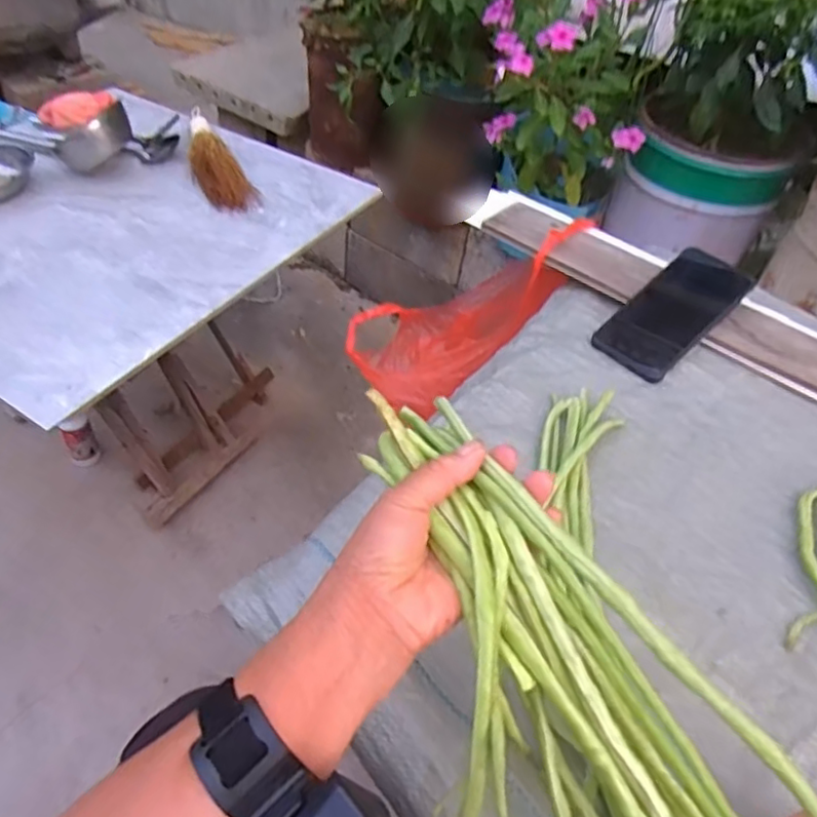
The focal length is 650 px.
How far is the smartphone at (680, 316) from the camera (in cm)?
66.5
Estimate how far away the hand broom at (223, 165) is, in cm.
131.8
